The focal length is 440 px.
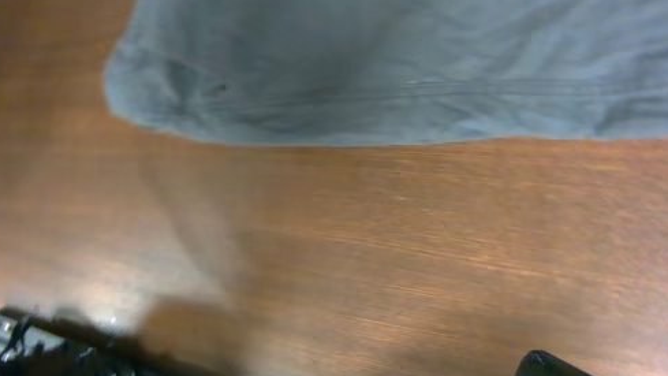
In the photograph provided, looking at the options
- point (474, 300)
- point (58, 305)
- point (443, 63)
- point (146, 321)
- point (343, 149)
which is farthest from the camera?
point (58, 305)

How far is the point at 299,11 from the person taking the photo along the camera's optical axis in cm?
40.7

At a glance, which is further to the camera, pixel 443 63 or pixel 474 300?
pixel 443 63

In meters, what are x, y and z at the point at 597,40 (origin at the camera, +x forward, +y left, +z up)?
(0.305, -0.173, 0.097)

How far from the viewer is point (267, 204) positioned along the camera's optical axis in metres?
0.405

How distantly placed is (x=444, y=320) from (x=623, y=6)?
0.793 feet

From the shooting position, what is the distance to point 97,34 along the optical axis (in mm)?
531

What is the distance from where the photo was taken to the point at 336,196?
0.376m

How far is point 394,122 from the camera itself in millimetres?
359

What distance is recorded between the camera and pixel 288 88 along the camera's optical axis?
0.401 metres

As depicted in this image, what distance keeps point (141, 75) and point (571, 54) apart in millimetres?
365

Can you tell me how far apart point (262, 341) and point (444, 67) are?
0.912ft

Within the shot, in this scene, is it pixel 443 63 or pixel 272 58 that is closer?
pixel 443 63

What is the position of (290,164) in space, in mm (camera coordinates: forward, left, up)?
(398, 40, 21)

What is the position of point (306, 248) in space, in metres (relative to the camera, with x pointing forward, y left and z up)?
(0.384, 0.024, -0.052)

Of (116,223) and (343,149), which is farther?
(116,223)

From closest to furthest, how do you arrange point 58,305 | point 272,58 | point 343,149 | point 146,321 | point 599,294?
point 599,294 < point 343,149 < point 272,58 < point 146,321 < point 58,305

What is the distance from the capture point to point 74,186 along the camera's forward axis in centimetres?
52.6

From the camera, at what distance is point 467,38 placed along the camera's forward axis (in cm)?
34.2

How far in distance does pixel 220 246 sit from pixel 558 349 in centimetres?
29.3

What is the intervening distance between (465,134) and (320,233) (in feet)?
0.461

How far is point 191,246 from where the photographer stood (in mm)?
438

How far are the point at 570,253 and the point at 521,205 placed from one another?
0.143ft
